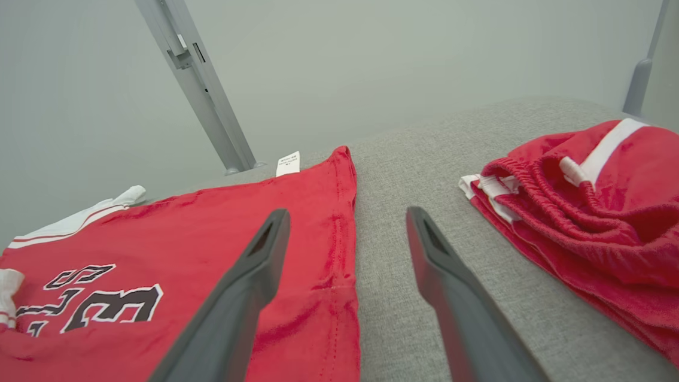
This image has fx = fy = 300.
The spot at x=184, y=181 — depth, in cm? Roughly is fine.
I'd say 69 centimetres.
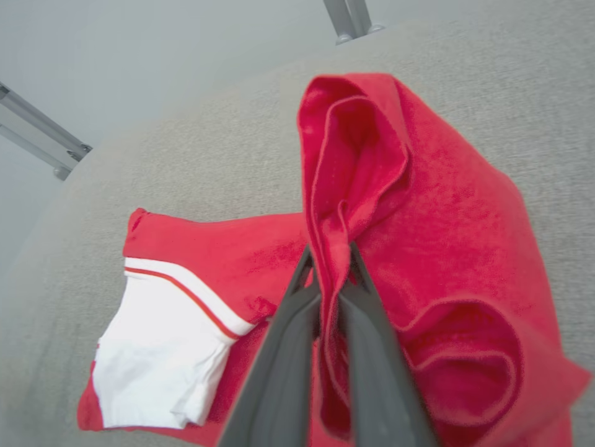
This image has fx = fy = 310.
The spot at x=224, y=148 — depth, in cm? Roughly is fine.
I'd say 33 centimetres.
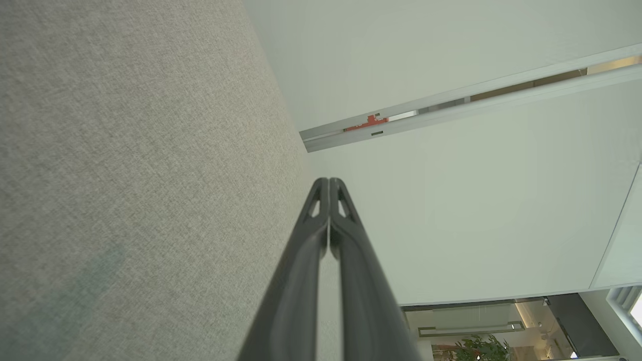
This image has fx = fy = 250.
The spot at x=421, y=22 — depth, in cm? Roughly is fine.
I'd say 58 centimetres.
